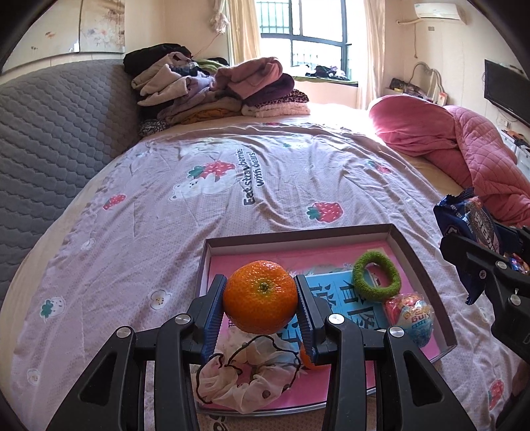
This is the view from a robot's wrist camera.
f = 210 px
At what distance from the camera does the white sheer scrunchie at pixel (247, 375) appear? About 0.158 m
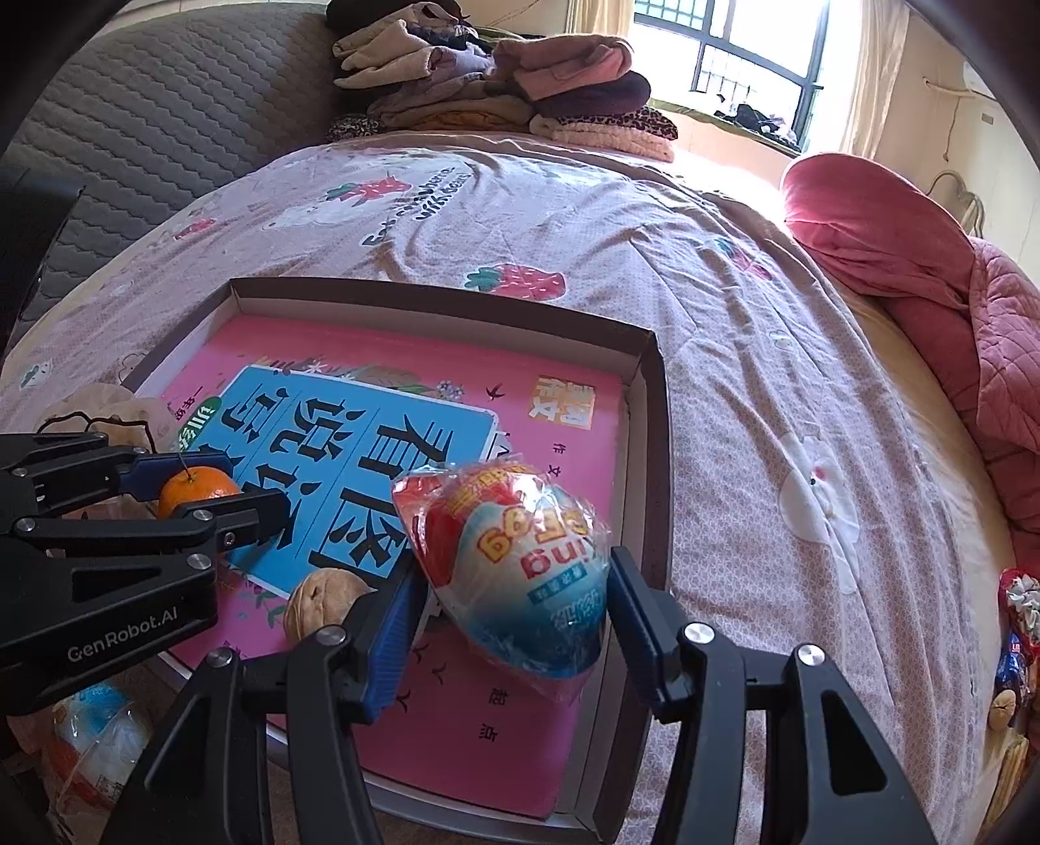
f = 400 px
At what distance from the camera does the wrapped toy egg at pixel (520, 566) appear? About 0.093 m
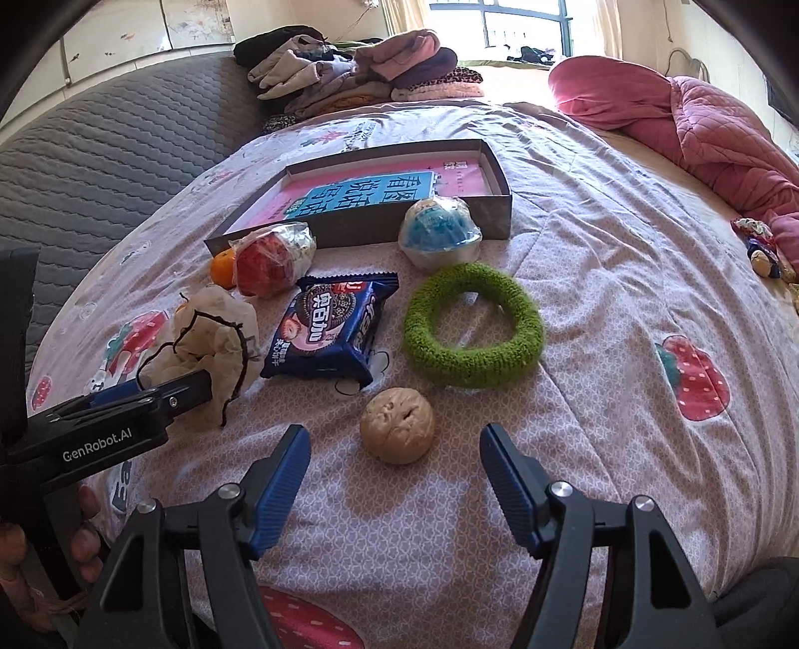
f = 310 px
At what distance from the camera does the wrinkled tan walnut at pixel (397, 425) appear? About 0.121 m
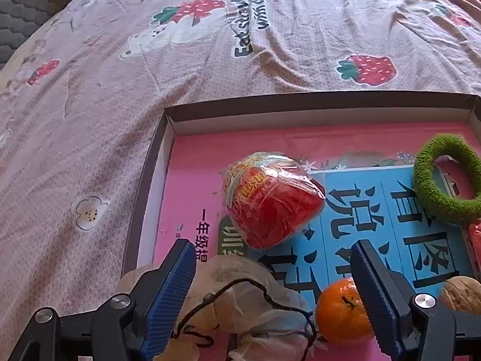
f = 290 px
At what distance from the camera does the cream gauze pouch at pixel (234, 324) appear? About 0.131 m
